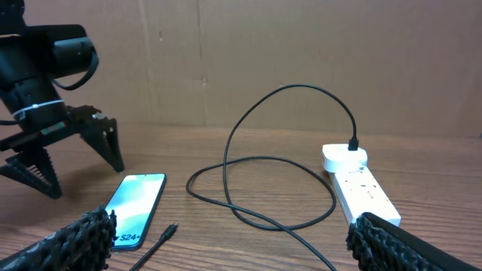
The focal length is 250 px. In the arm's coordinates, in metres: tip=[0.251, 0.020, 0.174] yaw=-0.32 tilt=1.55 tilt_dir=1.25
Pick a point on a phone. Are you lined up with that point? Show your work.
Phone: pixel (134, 200)
Going straight down, the gripper lands: below the image
Offset right in the image ≈ -0.163 m
Offset up in the image ≈ 0.222 m
Image right, in the arm's axes = (cos(yaw), sin(yaw)) = (cos(-0.32), sin(-0.32)) = (0.949, -0.315)
Image up, in the arm's axes = (-sin(yaw), cos(yaw)) = (0.315, 0.949)
Move = offset right × image right + offset up × image up = -0.163 × (0.949, -0.315) + 0.222 × (0.315, 0.949) = (-0.085, 0.262) m
Goal = tip + move = (0.251, 0.020) + (-0.085, 0.262) = (0.166, 0.282) m
Distance to move = √((-0.085)² + 0.262²) = 0.275 m
Lined up (within 0.02 m)? 0.275 ≥ 0.02, so no
